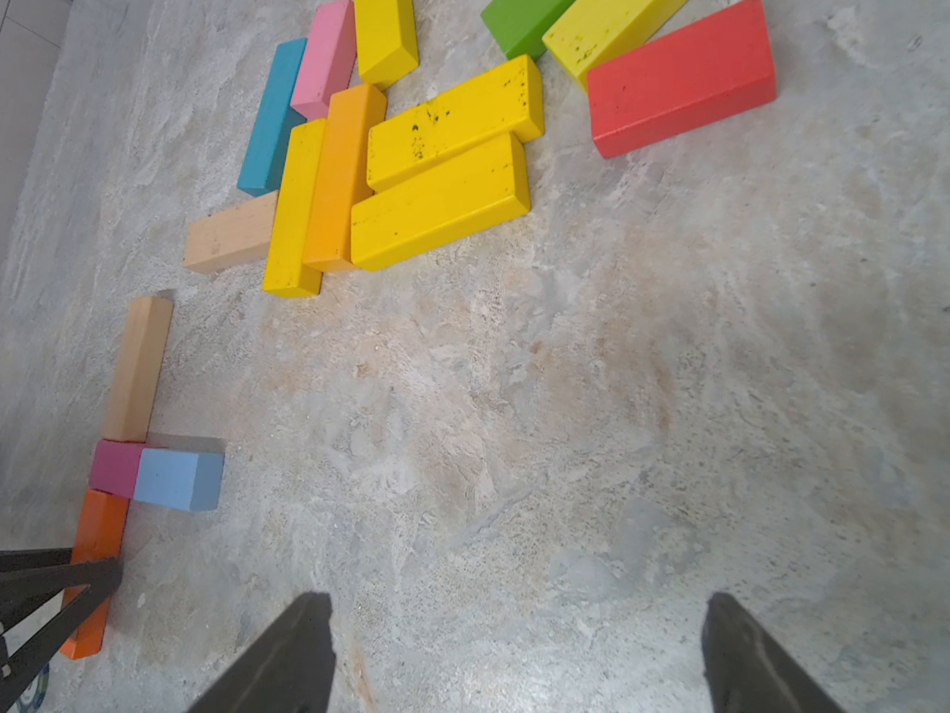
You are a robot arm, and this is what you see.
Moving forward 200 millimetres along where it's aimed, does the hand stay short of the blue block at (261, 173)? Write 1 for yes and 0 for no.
1

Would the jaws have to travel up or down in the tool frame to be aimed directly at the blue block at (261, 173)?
up

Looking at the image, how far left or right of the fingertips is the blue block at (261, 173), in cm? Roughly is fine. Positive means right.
-15

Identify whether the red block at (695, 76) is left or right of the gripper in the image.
right

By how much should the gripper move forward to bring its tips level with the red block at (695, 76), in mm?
125

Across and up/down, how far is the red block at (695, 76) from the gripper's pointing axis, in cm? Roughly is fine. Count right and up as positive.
[6, 9]

